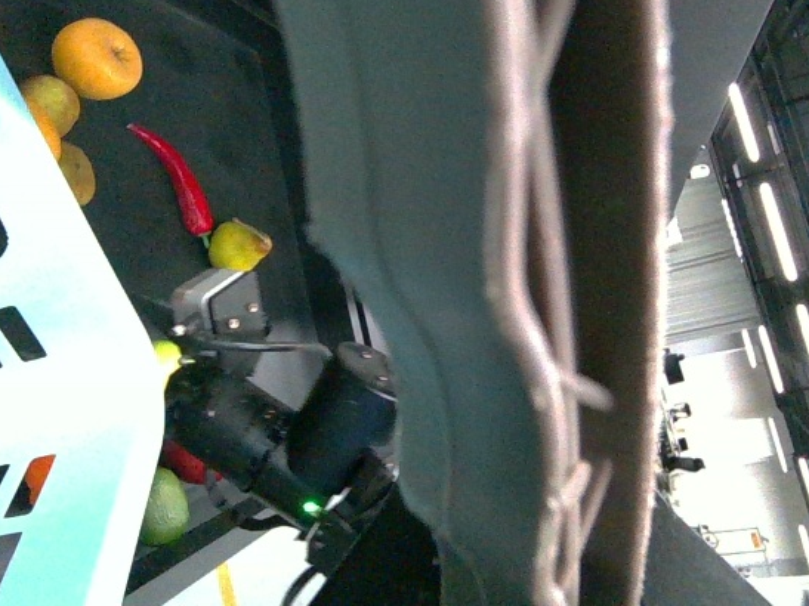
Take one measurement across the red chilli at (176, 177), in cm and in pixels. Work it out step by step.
Real size ≈ 13.9 cm
Endpoints: (148, 129), (208, 232)
Size in pixels = √((208 − 148)² + (232 − 129)²) = 119 px
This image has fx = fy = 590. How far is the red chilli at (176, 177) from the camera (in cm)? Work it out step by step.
Depth = focal length × real size ÷ size in pixels = 590 × 13.9 ÷ 119 = 68.9 cm
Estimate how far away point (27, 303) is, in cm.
23.0
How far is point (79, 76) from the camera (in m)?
0.584
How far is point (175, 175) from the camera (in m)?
0.712
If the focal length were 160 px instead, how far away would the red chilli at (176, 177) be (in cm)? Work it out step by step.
Depth = focal length × real size ÷ size in pixels = 160 × 13.9 ÷ 119 = 18.7 cm
